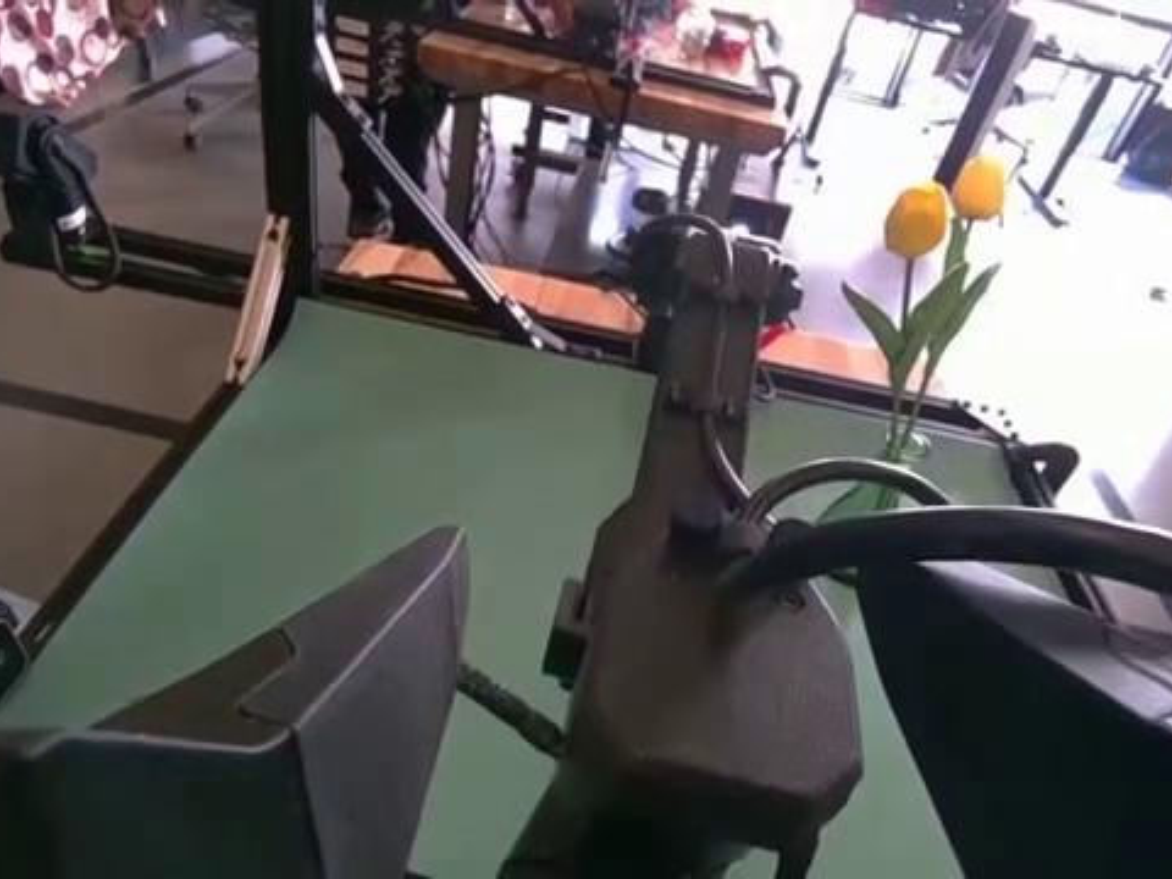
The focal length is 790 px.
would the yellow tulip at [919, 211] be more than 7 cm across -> No
